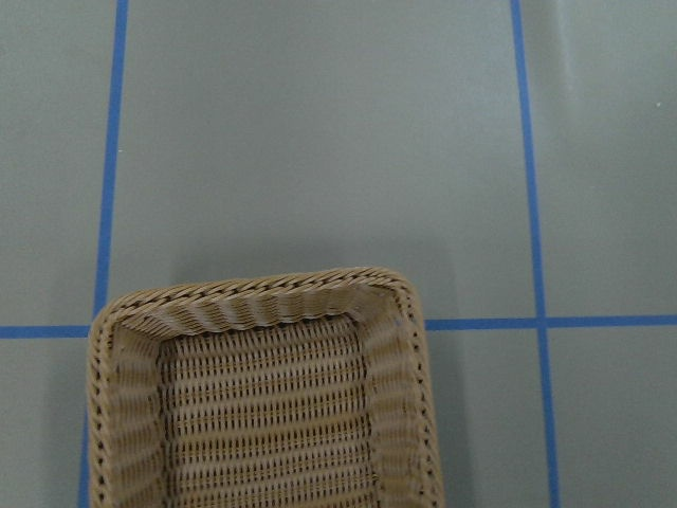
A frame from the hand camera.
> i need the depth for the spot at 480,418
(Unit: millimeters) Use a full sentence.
The camera is separated from the spot at 480,418 by 449 mm.
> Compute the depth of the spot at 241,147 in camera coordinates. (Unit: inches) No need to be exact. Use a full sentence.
The estimated depth of the spot at 241,147 from the camera is 18 in.
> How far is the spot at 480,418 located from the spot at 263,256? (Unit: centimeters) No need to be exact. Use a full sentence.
Going straight from the spot at 480,418 to the spot at 263,256 covers 25 cm.
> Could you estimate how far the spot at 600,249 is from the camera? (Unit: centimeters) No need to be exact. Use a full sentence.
The depth of the spot at 600,249 is 50 cm.
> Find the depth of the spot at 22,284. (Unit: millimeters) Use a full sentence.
The depth of the spot at 22,284 is 409 mm.
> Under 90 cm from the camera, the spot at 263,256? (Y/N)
Y
